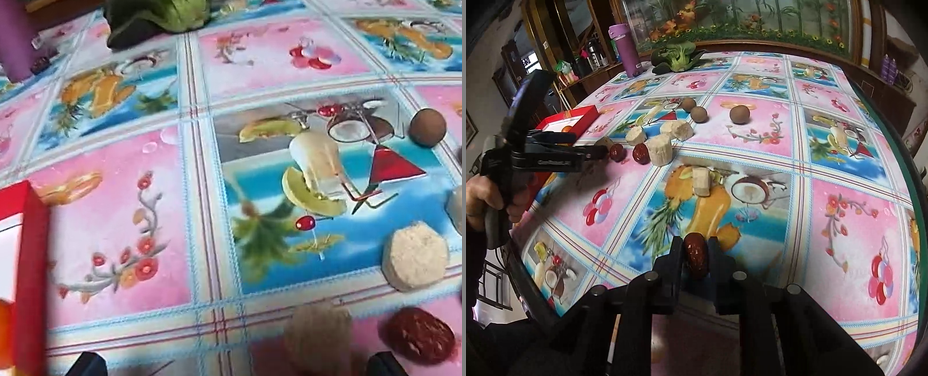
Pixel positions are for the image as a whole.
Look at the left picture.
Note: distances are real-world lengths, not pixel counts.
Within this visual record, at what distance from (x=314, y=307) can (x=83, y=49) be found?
0.396 meters

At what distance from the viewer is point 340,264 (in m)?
0.142

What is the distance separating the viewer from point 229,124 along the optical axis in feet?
0.713

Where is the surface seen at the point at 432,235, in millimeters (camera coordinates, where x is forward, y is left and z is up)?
(126, -81, -16)

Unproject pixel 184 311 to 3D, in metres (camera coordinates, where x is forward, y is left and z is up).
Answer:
(0.140, 0.020, -0.051)

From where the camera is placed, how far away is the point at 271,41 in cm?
29.4

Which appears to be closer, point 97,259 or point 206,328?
point 206,328

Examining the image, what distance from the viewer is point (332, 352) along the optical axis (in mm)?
112

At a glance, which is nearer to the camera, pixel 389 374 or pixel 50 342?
pixel 389 374

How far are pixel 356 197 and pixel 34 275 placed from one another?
161mm

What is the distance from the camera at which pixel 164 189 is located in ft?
0.623

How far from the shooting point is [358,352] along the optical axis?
11.6cm

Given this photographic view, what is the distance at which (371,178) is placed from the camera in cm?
17.2

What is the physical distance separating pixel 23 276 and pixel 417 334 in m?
0.165

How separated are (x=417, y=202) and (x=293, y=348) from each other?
97mm

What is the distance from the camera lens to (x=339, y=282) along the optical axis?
5.41 inches

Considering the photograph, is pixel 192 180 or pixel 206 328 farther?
pixel 192 180
